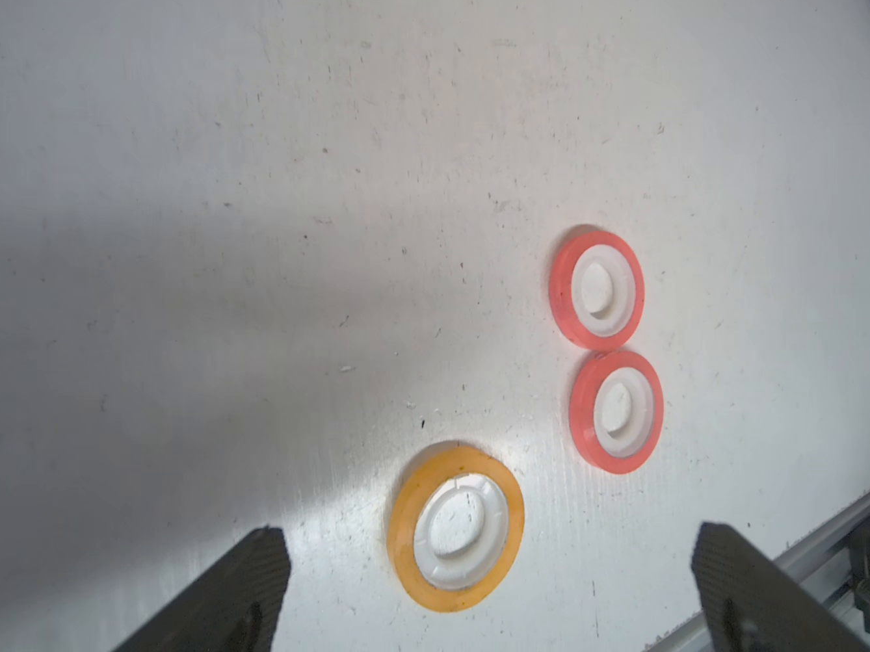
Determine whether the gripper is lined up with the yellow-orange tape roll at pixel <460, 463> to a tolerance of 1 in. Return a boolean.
False
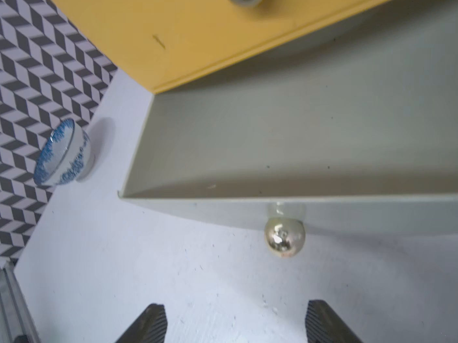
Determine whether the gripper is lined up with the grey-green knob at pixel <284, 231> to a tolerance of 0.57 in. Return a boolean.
False
